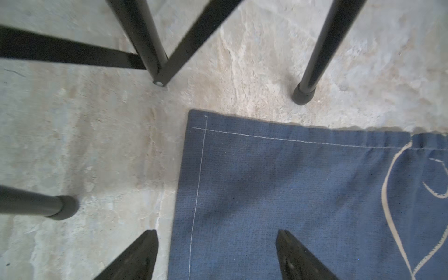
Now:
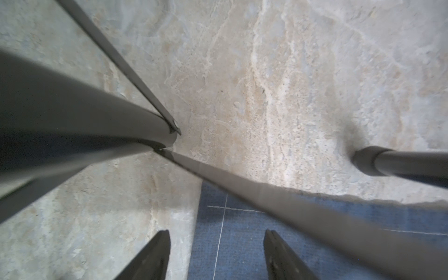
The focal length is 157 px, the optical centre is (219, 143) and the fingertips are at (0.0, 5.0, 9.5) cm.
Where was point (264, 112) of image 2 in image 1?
[230, 65]
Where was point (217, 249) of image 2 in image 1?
[200, 161]
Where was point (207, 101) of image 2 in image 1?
[191, 57]
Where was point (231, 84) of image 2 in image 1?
[207, 47]
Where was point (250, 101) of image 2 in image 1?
[220, 58]
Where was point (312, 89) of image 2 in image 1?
[261, 52]
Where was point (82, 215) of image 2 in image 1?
[96, 139]
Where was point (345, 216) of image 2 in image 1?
[291, 135]
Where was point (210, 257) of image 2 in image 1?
[195, 168]
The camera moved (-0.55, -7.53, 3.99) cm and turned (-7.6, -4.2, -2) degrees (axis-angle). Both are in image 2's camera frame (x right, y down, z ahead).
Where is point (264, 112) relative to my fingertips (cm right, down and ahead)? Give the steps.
In image 1: (230, 65)
Lens distortion: small, but non-square pixels can throw off triangulation
Depth: about 11.1 cm
Right of the camera = (x - centre x) * depth / focal length = (264 - 219) * 11.1 / 157 = 3.2 cm
Down from the camera = (y - centre y) * depth / focal length = (112 - 143) * 11.1 / 157 = -2.2 cm
Offset = (right, down, depth) - fingertips = (3.2, -2.2, 11.1) - (0.0, 5.0, 9.5) = (3.2, -7.2, 1.6) cm
If I closed now, would that point be between the fingertips? no
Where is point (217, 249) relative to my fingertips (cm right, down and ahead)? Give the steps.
In image 1: (200, 161)
Lens distortion: small
Corrected for the turn = (200, 161) rotated by (7.6, 4.2, 2) degrees = (211, 140)
Parallax in y = 140 - 249 = -109 px
Pixels from centre = 140 - 143 = -3 px
Depth = (focal length * move down - pixels from centre * move ahead) / parallax = (157 * (-7.53) - (-3) * 3.99) / (-109) = (-1182.21 - (-11.97)) / (-109) = -1170.24 / (-109) = 10.7 cm
Right of the camera: about -0.2 cm
Down from the camera: about 6.8 cm
Offset = (right, down, depth) - fingertips = (-0.2, 6.8, 10.7) - (0.0, 5.0, 9.5) = (-0.2, 1.8, 1.2) cm
If I closed now, would that point be between the fingertips? no
